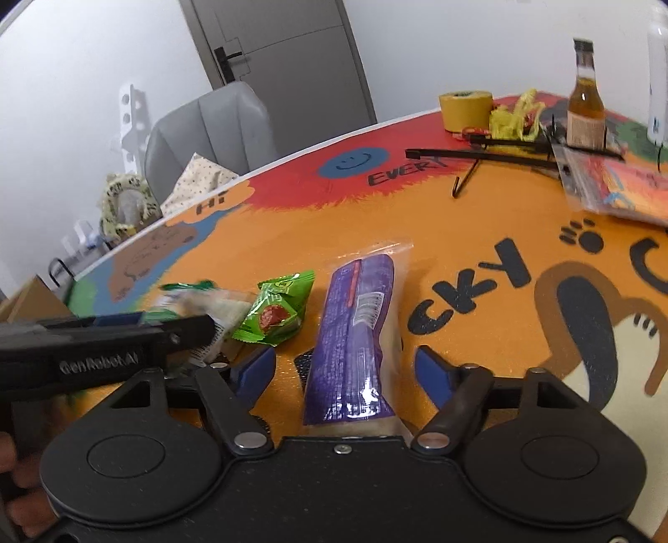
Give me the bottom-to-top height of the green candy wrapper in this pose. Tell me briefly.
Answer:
It's 32 millimetres tall.
